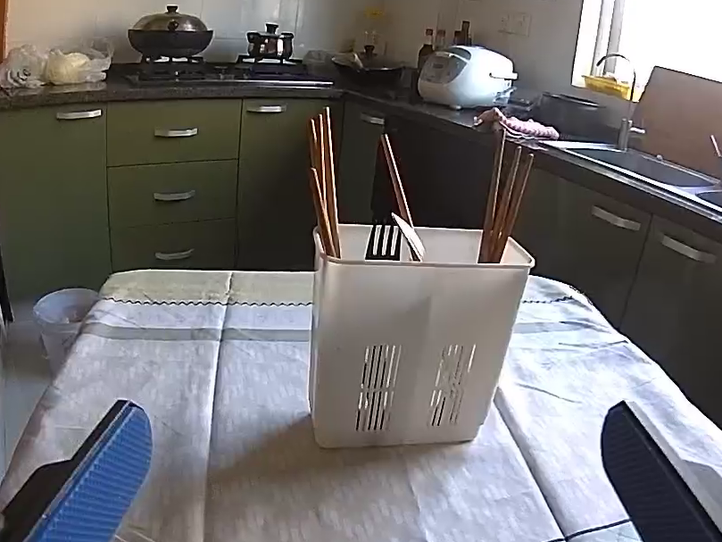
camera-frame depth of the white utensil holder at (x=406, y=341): 14.2 inches
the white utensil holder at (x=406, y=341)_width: 5.4 inches
